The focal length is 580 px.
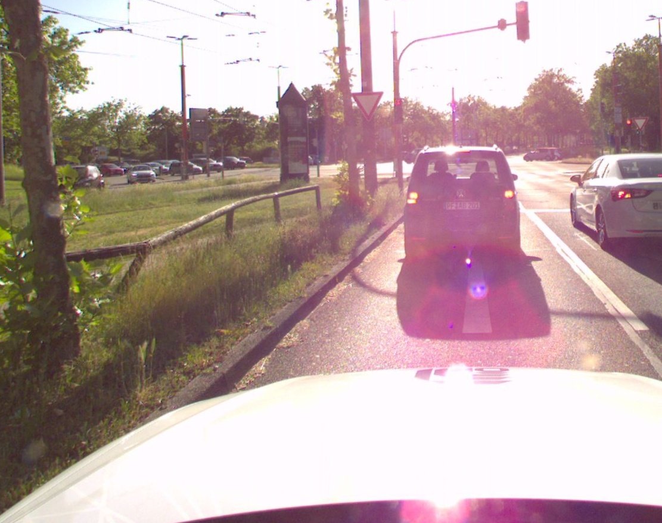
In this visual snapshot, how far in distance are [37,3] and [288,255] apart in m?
4.46

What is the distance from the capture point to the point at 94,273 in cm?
433

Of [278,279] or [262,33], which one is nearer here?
[278,279]

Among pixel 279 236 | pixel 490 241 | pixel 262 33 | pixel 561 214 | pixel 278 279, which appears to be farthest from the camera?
pixel 262 33

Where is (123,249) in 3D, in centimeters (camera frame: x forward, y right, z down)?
(587, -182, -15)

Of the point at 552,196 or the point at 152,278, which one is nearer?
the point at 152,278

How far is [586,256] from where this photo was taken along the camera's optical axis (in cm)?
777

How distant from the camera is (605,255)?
25.8ft

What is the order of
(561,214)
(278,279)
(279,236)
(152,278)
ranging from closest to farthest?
(152,278)
(278,279)
(279,236)
(561,214)

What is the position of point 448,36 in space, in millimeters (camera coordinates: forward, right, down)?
(16511, 3543, -6685)

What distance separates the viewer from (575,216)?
10656 millimetres

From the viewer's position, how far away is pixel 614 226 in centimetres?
782

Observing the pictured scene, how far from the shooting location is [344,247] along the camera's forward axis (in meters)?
8.74

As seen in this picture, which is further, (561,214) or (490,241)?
(561,214)

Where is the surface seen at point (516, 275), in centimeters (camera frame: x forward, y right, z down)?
(706, 233, 21)

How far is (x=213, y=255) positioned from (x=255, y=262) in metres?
1.18

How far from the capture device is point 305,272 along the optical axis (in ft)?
23.2

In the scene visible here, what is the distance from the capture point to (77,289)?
14.7 ft

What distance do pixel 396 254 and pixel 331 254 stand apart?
1.19 metres

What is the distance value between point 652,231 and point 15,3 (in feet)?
24.4

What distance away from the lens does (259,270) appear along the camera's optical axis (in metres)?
7.15

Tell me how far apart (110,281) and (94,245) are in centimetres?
674

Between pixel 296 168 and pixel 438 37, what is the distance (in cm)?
1524
